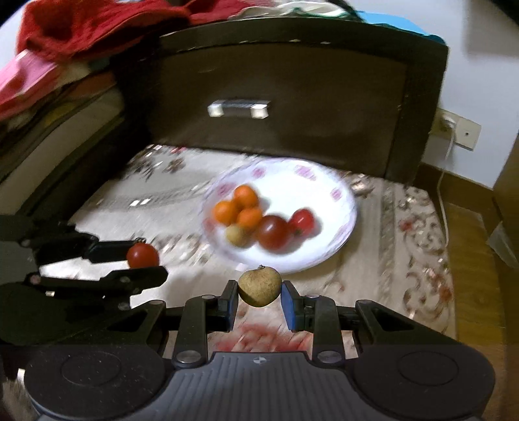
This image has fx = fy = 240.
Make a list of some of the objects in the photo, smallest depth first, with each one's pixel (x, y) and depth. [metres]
1. dark red tomato: [273, 232], 0.233 m
2. dark red tomato: [302, 223], 0.250 m
3. small orange fruit: [248, 219], 0.261 m
4. small orange fruit: [226, 212], 0.268 m
5. small orange fruit: [244, 194], 0.278 m
6. white plate: [284, 186], 0.320 m
7. white power plug: [447, 121], 0.475 m

